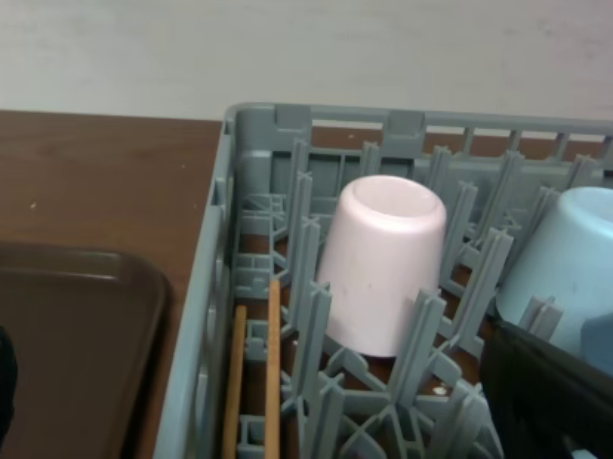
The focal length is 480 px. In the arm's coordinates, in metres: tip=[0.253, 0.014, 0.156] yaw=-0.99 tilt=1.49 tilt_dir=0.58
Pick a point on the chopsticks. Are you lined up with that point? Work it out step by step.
Chopsticks: pixel (273, 379)
Spot straight below the gripper: below the image
Gap right in the image ≈ 0.020 m
Gap up in the image ≈ 0.114 m
Image right, in the arm's axes = (cos(yaw), sin(yaw)) = (cos(-0.99), sin(-0.99)) = (0.549, -0.836)
Image up, in the arm's axes = (-sin(yaw), cos(yaw)) = (0.836, 0.549)
Move = gap right × image right + gap up × image up = 0.020 × (0.549, -0.836) + 0.114 × (0.836, 0.549) = (0.106, 0.046) m
Goal = tip + move = (0.253, 0.014) + (0.106, 0.046) = (0.359, 0.060) m
Distance to move = √(0.106² + 0.046²) = 0.116 m
Lined up (within 0.02 m)? 0.116 ≥ 0.02, so no
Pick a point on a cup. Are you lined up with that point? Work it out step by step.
Cup: pixel (382, 259)
Spot straight below the gripper: below the image
Gap right in the image ≈ 0.073 m
Gap up in the image ≈ 0.130 m
Image right, in the arm's axes = (cos(yaw), sin(yaw)) = (cos(-0.99), sin(-0.99)) = (0.549, -0.836)
Image up, in the arm's axes = (-sin(yaw), cos(yaw)) = (0.836, 0.549)
Move = gap right × image right + gap up × image up = 0.073 × (0.549, -0.836) + 0.130 × (0.836, 0.549) = (0.149, 0.010) m
Goal = tip + move = (0.253, 0.014) + (0.149, 0.010) = (0.402, 0.024) m
Distance to move = √(0.149² + 0.010²) = 0.149 m
Lined up (within 0.02 m)? 0.149 ≥ 0.02, so no
